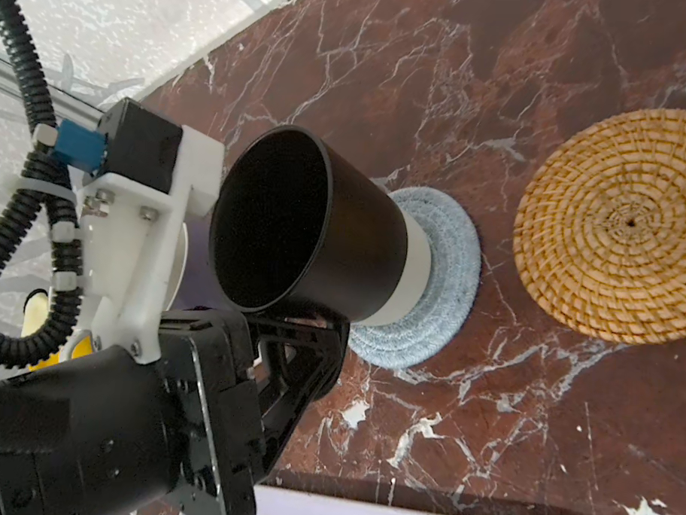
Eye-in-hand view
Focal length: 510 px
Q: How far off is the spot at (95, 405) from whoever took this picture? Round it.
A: Roughly 16 centimetres
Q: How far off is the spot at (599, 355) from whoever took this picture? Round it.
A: Roughly 25 centimetres
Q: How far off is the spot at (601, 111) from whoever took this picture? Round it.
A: Roughly 28 centimetres
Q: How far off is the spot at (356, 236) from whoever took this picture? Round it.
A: Roughly 24 centimetres
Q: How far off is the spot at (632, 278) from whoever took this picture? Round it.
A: Roughly 24 centimetres
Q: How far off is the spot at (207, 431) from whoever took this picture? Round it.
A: Roughly 17 centimetres
